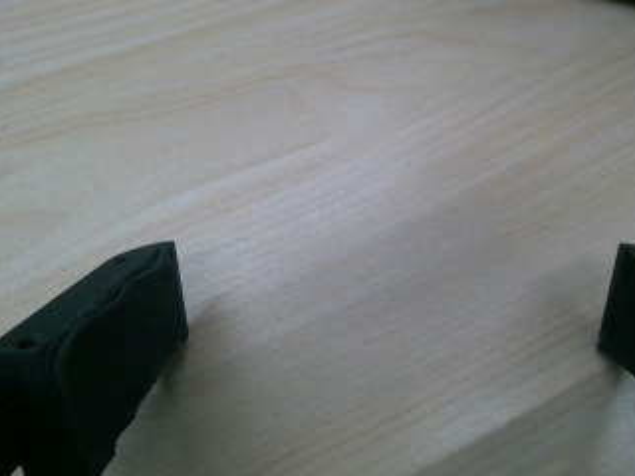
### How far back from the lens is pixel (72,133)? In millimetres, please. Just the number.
126

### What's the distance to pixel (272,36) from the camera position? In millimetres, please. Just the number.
139

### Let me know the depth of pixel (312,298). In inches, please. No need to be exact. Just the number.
4

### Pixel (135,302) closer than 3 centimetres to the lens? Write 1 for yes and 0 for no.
0

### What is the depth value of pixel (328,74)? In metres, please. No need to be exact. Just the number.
0.13

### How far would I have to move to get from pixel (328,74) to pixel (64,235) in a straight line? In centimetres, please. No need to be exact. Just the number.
8

